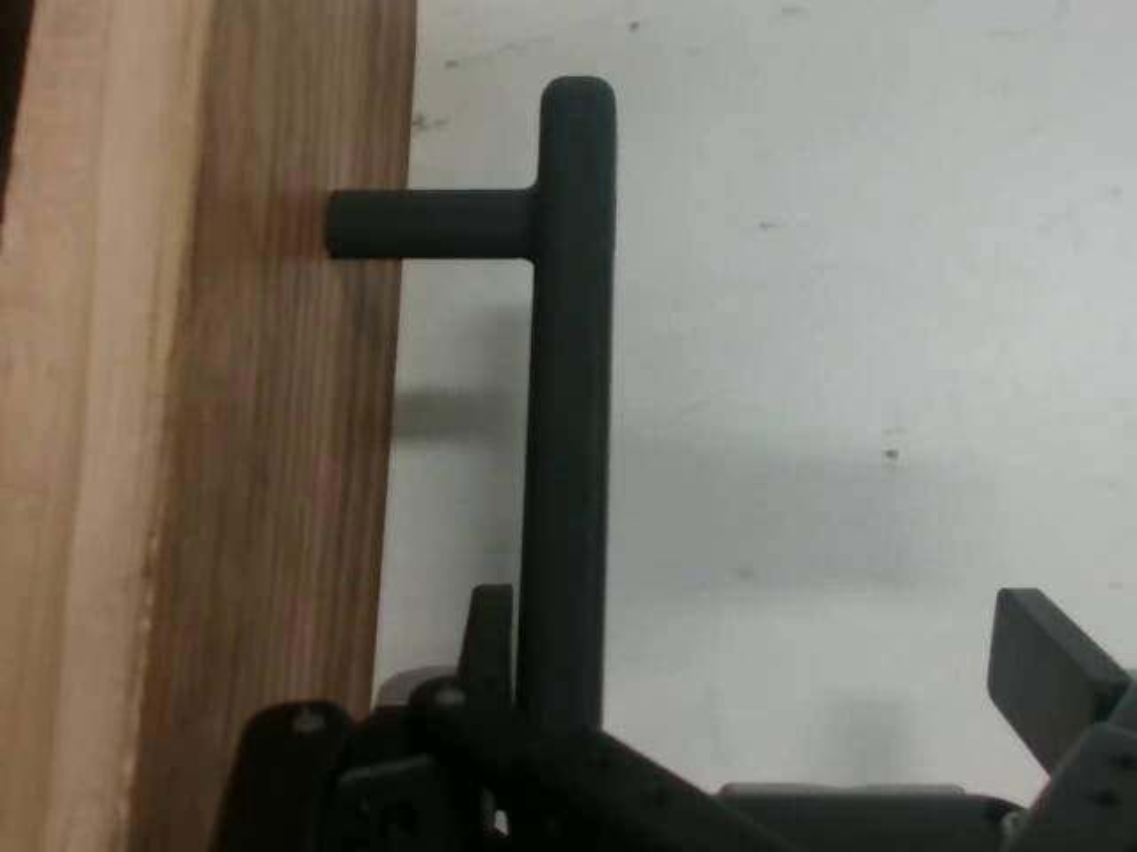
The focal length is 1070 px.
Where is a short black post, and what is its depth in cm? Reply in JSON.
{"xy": [429, 224], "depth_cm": 18.7}
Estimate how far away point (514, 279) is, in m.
0.270
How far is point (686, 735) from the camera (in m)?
0.242
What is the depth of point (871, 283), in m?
0.259
